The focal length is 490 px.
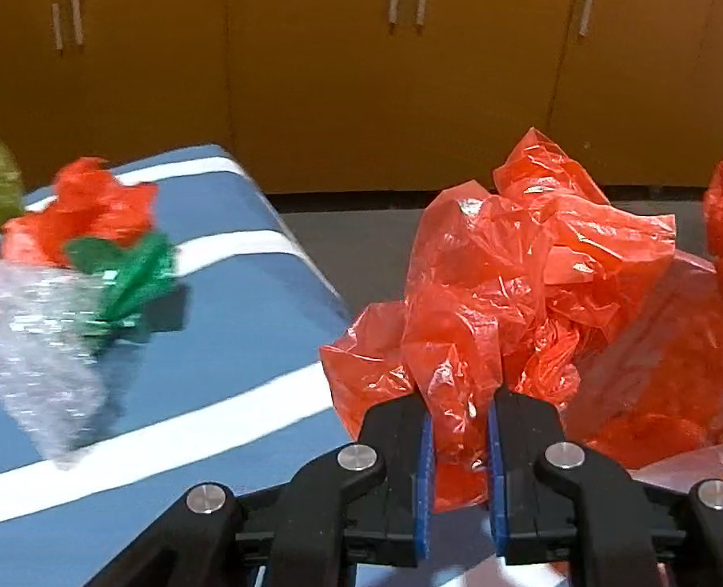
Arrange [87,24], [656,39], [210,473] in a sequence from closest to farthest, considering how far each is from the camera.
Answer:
1. [210,473]
2. [87,24]
3. [656,39]

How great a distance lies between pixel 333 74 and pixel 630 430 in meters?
0.903

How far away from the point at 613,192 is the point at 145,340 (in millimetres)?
1382

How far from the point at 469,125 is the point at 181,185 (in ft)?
2.830

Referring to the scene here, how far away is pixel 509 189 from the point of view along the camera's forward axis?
0.505ft

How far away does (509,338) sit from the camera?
4.21 inches

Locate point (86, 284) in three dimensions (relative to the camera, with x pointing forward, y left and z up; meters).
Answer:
(0.225, 0.142, 0.001)

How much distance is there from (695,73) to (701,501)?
1.372 m

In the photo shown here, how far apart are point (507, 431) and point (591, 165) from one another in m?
1.301

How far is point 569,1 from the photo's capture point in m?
0.879

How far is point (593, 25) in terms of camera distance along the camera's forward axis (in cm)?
91.6

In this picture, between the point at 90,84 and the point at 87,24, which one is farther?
the point at 90,84

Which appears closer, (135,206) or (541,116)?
(135,206)

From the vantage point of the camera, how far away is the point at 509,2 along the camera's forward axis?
888 millimetres

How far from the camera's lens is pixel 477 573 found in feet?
0.595

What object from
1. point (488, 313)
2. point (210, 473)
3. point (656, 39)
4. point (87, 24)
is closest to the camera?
point (488, 313)

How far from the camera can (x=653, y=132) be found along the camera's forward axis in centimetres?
111.4

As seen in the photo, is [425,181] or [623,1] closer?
[623,1]

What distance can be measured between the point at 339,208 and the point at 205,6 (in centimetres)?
61.1

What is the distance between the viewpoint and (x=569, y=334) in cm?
11.7

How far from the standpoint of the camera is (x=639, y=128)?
1105mm

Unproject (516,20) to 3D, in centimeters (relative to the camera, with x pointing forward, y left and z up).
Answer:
(91.5, -31.8, 59.4)

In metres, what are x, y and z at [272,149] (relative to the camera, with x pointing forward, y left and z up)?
(1.112, 0.217, 0.330)
